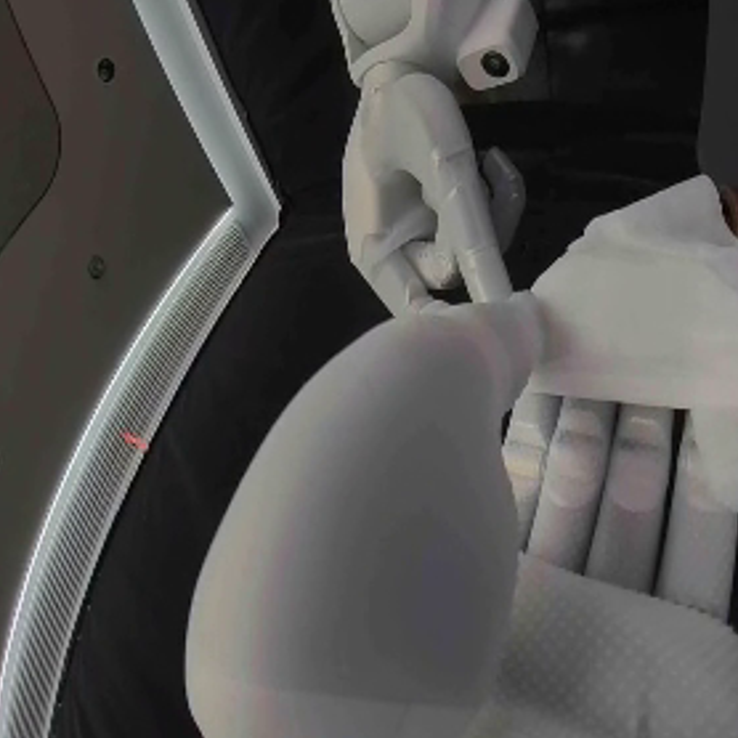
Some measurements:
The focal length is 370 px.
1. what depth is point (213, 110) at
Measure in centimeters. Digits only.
128.3
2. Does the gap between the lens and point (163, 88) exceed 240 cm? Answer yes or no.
No.
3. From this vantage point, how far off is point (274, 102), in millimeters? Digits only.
1280
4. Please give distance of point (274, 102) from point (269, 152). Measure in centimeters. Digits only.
23.7
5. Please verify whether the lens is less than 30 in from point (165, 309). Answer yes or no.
No.
